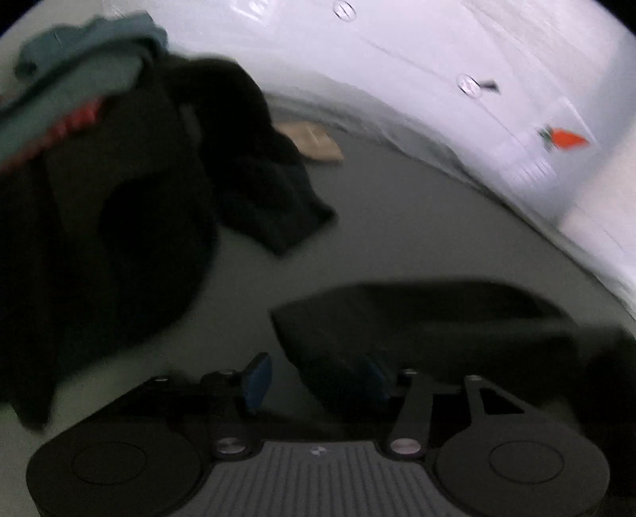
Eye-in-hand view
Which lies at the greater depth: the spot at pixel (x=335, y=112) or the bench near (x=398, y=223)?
spot at pixel (x=335, y=112)
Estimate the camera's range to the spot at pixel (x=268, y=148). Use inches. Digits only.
12
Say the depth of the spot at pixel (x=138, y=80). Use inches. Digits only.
7
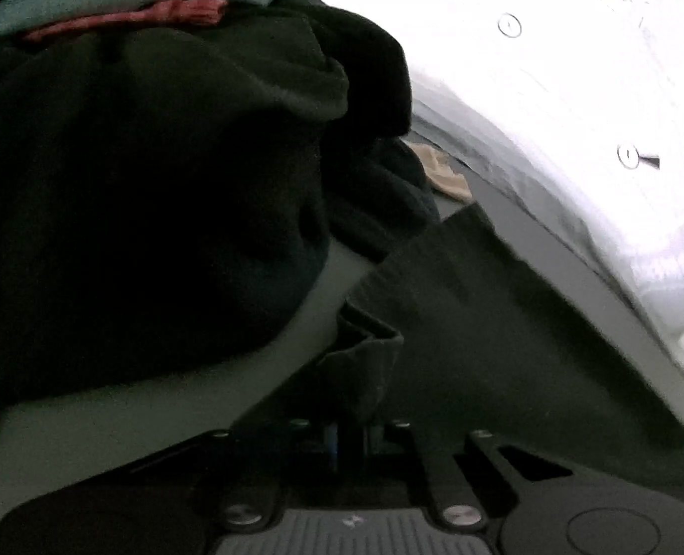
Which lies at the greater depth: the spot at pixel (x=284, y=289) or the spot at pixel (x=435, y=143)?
spot at pixel (x=435, y=143)
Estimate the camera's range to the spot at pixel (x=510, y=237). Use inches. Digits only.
14
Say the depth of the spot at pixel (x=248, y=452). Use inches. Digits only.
3
